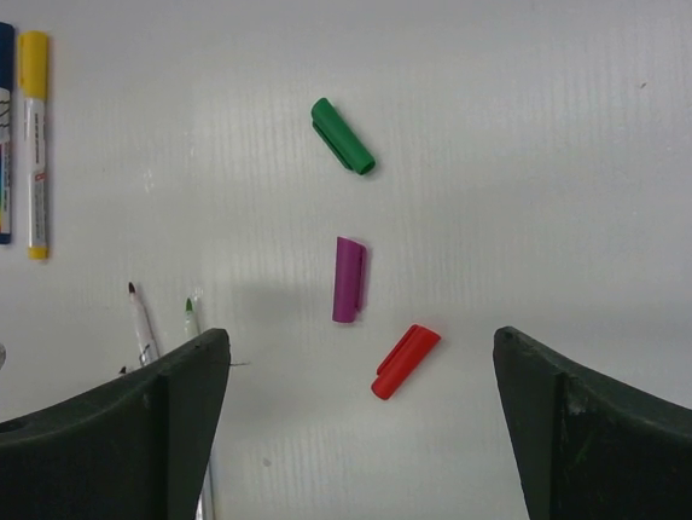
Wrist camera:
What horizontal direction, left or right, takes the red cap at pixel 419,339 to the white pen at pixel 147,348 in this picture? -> left
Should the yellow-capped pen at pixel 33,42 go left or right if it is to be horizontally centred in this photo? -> right
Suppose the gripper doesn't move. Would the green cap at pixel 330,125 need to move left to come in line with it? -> no
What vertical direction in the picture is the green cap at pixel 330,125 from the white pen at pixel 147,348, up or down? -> up
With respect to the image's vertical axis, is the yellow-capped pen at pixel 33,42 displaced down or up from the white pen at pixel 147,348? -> up
